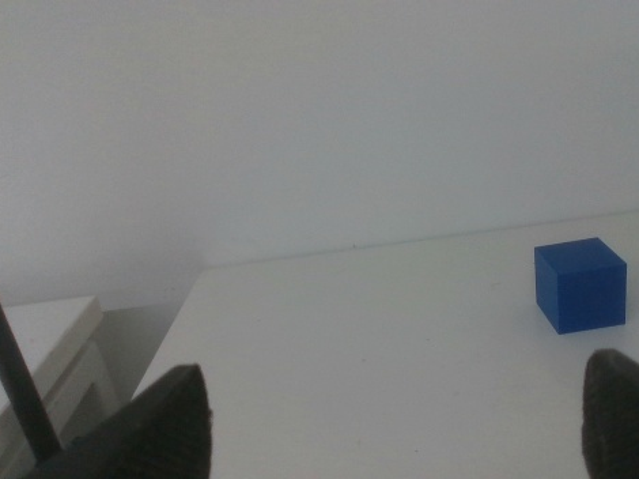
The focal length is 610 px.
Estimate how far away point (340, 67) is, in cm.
55.9
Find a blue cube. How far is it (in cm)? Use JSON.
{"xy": [579, 267], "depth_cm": 42.6}
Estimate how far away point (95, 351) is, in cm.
57.7
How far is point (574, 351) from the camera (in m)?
0.423
